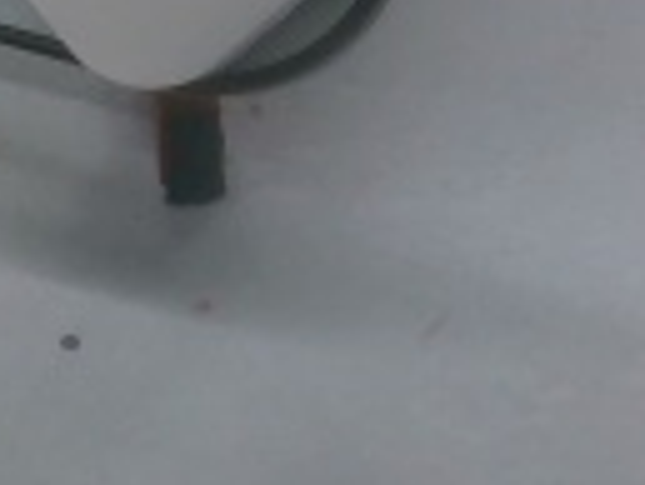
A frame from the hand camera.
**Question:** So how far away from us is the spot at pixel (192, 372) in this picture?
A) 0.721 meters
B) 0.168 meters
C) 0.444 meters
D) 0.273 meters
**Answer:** B)

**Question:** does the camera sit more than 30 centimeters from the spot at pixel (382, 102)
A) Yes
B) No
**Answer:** B)

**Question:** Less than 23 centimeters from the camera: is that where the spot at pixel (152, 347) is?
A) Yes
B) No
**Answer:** A)

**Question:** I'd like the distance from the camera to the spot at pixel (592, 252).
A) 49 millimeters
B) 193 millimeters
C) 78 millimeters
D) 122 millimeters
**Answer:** B)

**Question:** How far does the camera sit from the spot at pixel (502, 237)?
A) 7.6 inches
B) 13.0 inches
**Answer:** A)

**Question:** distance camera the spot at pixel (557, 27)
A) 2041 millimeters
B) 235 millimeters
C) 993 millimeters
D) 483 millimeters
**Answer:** B)

